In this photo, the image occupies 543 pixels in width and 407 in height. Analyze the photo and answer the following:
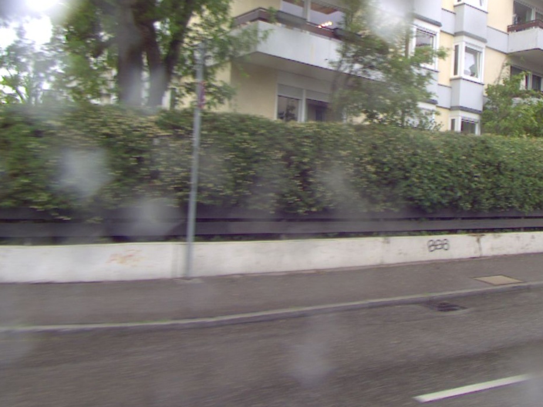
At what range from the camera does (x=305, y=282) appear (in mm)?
9125

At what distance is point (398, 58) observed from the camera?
448 inches

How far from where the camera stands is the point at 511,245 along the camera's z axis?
11.9m

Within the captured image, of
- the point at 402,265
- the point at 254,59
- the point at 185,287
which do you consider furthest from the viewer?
the point at 254,59

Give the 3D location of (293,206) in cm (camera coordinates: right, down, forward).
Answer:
(35, 4, 910)

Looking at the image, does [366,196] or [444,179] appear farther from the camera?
[444,179]

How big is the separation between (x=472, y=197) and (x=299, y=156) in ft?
13.7

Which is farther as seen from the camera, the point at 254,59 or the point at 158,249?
the point at 254,59

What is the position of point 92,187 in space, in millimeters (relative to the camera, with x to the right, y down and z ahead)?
(-2330, -199, 7792)

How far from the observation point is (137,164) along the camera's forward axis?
822cm

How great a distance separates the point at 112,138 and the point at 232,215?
218 cm

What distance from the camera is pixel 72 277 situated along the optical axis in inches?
311

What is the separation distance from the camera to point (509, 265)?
10.3m

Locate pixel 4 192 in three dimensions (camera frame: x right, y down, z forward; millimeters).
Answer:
(-3453, -139, 7820)

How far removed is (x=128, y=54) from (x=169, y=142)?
377cm

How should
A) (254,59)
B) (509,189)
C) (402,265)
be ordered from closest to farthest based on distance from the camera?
(402,265)
(509,189)
(254,59)

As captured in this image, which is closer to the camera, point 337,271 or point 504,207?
point 337,271

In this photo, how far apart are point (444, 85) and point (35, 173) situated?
17256mm

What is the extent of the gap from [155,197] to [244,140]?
59.8 inches

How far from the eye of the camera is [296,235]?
9.45 m

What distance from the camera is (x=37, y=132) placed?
28.5ft

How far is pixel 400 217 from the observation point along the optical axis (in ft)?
34.0

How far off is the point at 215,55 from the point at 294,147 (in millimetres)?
3106
